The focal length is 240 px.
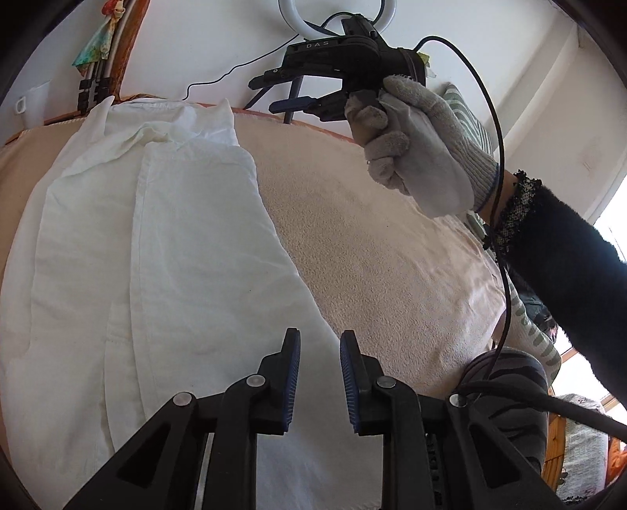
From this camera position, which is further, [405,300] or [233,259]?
[405,300]

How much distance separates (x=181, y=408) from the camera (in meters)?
0.060

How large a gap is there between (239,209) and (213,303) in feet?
0.317

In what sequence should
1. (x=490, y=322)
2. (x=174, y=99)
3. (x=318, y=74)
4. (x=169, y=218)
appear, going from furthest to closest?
(x=174, y=99), (x=490, y=322), (x=318, y=74), (x=169, y=218)

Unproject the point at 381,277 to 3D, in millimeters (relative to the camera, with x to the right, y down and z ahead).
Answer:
(65, 6, 237)

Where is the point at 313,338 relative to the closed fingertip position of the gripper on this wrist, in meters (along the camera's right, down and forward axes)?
(-0.002, 0.009, 0.022)

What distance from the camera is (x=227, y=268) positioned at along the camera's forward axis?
159mm

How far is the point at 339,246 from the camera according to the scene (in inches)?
9.49

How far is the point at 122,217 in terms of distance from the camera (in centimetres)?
13.9

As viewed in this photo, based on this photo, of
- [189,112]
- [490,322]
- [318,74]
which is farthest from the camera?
[490,322]

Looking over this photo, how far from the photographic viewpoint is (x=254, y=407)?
2.63 inches

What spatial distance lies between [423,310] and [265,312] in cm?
16.6

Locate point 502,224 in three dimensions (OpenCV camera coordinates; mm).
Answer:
(173, -43, 171)

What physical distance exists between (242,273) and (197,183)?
0.108 m

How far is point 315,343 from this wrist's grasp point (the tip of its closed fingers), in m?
0.023

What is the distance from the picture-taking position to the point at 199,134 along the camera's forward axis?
0.237 m

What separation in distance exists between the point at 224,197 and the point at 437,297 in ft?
0.845

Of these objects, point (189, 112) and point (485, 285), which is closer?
point (189, 112)

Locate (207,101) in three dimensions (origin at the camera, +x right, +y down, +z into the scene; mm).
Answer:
(-248, -384, 407)

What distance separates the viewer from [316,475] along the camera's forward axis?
9.8cm

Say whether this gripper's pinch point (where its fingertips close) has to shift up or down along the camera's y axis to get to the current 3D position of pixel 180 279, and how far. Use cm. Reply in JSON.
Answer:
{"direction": "up", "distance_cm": 2.9}

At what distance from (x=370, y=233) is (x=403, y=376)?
0.174 meters

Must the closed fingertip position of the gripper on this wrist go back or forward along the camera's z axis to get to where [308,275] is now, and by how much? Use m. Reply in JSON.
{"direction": "forward", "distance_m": 0.063}

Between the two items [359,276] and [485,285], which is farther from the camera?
[485,285]

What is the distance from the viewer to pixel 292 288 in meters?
0.173

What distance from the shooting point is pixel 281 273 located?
17.8 centimetres

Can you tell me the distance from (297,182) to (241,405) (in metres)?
0.272
